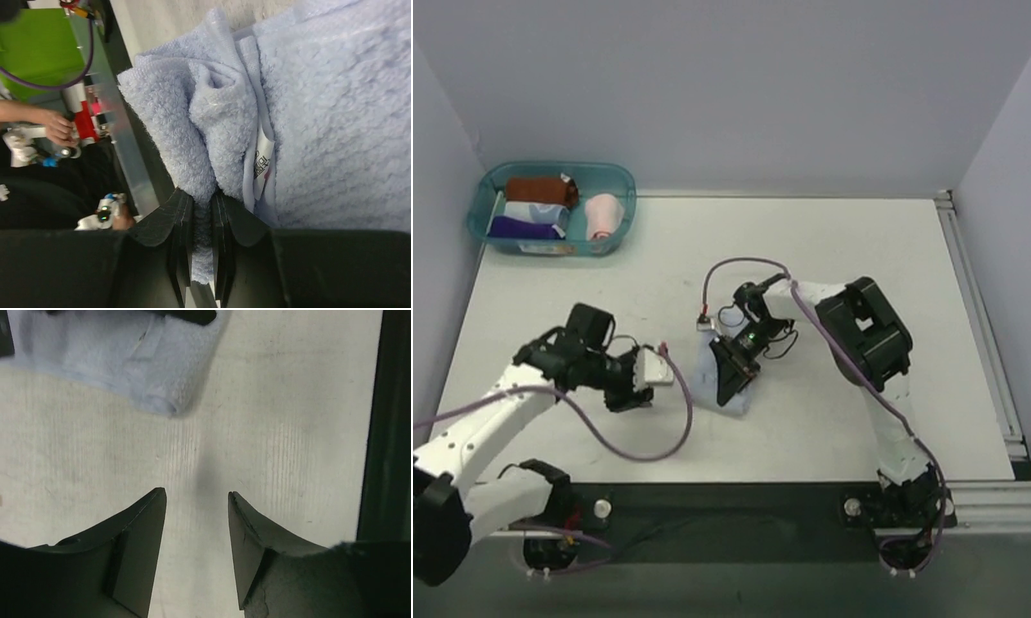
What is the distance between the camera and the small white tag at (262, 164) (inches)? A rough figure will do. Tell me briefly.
4 in or so.
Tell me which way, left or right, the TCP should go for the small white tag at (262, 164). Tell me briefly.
Easy: right.
